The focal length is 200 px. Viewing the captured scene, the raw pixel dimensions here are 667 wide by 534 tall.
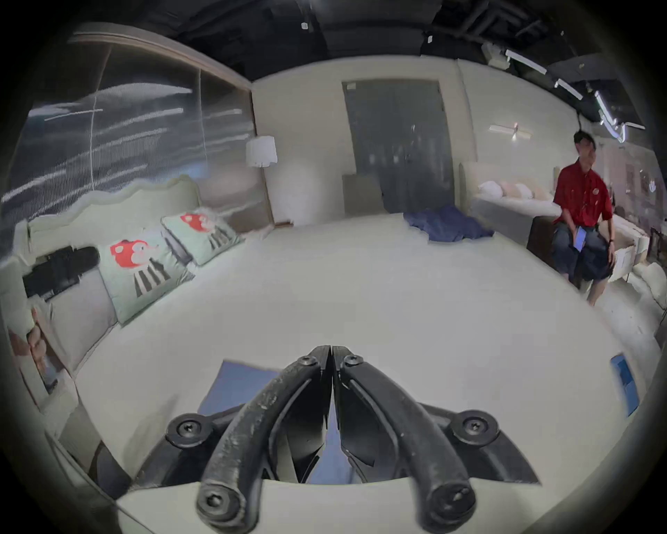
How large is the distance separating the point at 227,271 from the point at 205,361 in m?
0.509

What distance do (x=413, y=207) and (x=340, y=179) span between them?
1.127m

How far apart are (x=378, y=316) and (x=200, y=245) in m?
1.000

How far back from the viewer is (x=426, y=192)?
2519 millimetres

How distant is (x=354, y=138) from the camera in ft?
7.629

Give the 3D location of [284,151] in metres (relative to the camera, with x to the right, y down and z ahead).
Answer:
(-0.700, -1.668, 2.476)

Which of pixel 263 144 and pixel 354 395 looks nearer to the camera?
pixel 354 395

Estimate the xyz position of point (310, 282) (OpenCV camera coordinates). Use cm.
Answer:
(-6.4, 4.2, 55.3)

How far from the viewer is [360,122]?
87.30 inches

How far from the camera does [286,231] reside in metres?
1.218

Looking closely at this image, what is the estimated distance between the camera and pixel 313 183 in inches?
103.80

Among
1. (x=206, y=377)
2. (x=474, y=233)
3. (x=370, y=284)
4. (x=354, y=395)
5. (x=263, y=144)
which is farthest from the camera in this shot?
(x=263, y=144)

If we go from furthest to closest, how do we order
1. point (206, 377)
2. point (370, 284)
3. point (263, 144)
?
point (263, 144) > point (370, 284) > point (206, 377)

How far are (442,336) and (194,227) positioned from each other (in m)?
1.215

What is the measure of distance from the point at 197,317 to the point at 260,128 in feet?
9.888

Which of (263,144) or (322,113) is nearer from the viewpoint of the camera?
(263,144)

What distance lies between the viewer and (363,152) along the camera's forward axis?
94.38 inches

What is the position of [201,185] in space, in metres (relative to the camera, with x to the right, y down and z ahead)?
(-1.229, -0.759, 1.473)

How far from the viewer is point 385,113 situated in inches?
83.38

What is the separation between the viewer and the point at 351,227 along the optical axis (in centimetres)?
106.2

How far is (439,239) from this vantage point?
672 millimetres

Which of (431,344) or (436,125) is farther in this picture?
(436,125)

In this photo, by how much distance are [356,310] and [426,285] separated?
0.185 m
